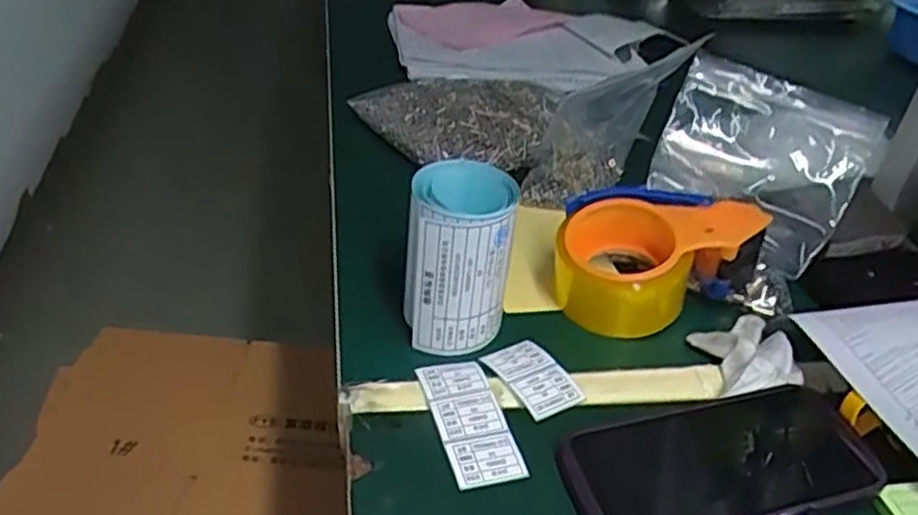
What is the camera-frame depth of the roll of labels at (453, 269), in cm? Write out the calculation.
Edge pixels: (465, 159), (451, 357)
True size parallel to the image plane ≈ 12.8 cm
Apparent size = √((465 - 451)² + (357 - 159)²) = 198 px
Focal length ≈ 760 px
Depth = focal length × true size / apparent size = 760 × 12.8 / 198 = 49.1 cm
